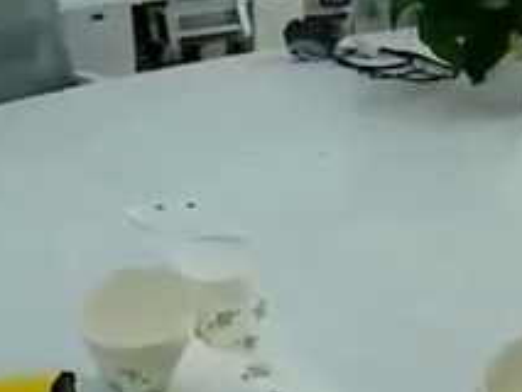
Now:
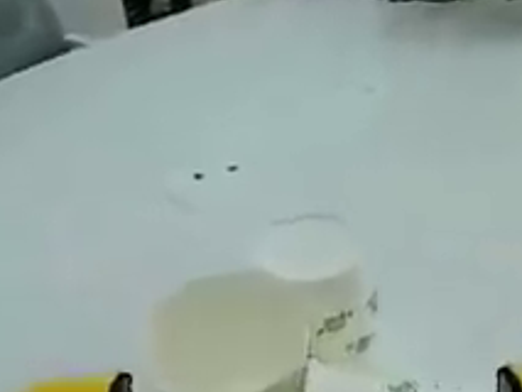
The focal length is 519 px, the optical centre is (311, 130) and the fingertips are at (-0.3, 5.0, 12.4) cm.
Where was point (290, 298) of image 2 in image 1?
[189, 292]
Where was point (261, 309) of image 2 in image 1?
[167, 296]
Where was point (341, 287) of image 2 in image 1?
[231, 290]
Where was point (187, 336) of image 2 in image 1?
[110, 306]
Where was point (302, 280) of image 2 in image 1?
[201, 280]
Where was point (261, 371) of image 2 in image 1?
[154, 334]
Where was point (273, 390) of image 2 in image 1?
[157, 348]
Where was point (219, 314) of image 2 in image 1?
[136, 295]
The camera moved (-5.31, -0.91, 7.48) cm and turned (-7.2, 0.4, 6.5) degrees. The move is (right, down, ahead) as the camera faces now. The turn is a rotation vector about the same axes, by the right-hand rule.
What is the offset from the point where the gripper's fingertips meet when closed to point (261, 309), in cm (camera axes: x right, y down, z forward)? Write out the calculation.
Same point in image 1: (167, 296)
Lens distortion: too large to triangulate
Estimated depth ≈ 21.2 cm
Right of the camera ≈ -2.2 cm
Down from the camera ≈ 7.7 cm
Offset = (right, down, depth) - fingertips = (-2.2, 7.7, 21.2) - (-0.3, 5.0, 12.4) = (-1.9, 2.7, 8.8) cm
If I closed now, would that point be between the fingertips? no
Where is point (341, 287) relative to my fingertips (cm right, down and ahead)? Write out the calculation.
Same point in image 1: (231, 290)
Lens distortion: small
Corrected for the turn = (231, 290) rotated by (7.2, -0.4, -6.5) degrees = (244, 229)
Disparity in x = 244 - 341 = -97 px
Pixels from centre = 244 - 311 = -67 px
Depth = (focal length * move right - pixels from centre * move ahead) / disparity = (519 * (-5.31) - (-67) * 7.48) / (-97) = (-2755.89 - (-501.16)) / (-97) = -2254.73 / (-97) = 23.2 cm
Right of the camera ≈ 1.4 cm
Down from the camera ≈ 7.3 cm
Offset = (right, down, depth) - fingertips = (1.4, 7.3, 23.2) - (-0.3, 5.0, 12.4) = (1.7, 2.3, 10.8) cm
If I closed now, would that point be between the fingertips? no
